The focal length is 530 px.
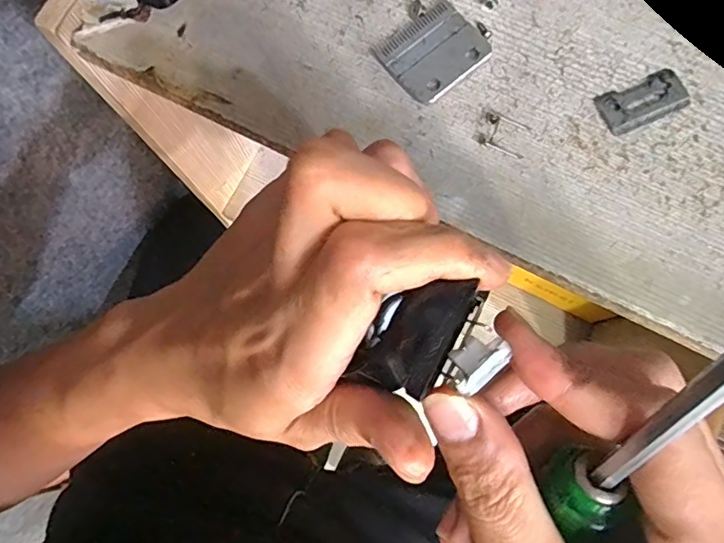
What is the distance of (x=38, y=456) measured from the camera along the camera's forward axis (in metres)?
0.27

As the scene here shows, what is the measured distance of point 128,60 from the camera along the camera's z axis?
0.885 feet

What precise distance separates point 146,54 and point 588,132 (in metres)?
0.22

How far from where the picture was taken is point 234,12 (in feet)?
0.91

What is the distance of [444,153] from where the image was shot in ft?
0.83

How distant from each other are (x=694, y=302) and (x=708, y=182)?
0.06 m

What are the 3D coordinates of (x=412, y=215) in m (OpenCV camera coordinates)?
(0.014, -0.015, 0.147)

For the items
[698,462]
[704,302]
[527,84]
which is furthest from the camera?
[527,84]

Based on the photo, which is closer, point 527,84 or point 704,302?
point 704,302

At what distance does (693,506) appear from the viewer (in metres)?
0.13

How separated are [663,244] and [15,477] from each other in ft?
1.13

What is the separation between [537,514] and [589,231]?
0.14 metres

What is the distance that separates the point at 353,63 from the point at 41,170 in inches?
14.67

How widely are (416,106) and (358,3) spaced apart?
0.212 feet

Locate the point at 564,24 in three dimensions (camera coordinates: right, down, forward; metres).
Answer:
(0.100, -0.122, 0.264)

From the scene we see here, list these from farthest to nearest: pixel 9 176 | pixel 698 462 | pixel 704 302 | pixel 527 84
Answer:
pixel 9 176 > pixel 527 84 > pixel 704 302 > pixel 698 462

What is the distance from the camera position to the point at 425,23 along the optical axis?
0.27 metres

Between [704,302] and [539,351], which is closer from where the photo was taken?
[539,351]

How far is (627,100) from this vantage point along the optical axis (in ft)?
0.83

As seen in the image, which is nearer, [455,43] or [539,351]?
[539,351]

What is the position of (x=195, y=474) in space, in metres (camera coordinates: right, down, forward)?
(-0.142, 0.174, 0.455)

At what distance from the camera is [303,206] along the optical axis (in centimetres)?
13.6

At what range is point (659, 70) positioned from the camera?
10.11 inches
